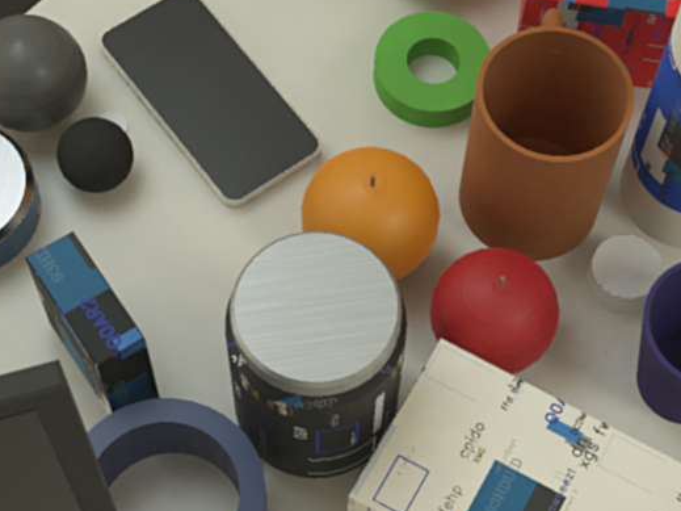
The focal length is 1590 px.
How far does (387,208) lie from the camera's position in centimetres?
83.8

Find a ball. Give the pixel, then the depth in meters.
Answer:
(95, 155), 0.882 meters

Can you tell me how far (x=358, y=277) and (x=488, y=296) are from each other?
9.8 cm

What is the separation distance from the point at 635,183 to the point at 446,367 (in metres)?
0.171

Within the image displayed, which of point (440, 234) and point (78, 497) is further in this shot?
point (440, 234)

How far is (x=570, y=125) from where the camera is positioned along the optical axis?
90.6 centimetres

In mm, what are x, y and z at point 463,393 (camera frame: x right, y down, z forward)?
(62, 69, 797)

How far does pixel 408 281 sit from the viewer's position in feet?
2.936

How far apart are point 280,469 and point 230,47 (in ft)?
0.869

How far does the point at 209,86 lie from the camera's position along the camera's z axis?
94.0 cm

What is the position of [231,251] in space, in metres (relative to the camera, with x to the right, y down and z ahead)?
(-0.062, -0.002, 0.902)

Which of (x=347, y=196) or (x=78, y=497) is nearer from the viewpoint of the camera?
(x=78, y=497)

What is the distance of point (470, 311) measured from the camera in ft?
2.696

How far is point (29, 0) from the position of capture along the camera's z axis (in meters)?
2.079

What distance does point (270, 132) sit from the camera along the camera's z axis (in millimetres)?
927

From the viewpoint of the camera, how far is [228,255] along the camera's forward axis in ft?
2.954

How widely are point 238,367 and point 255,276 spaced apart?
44 mm
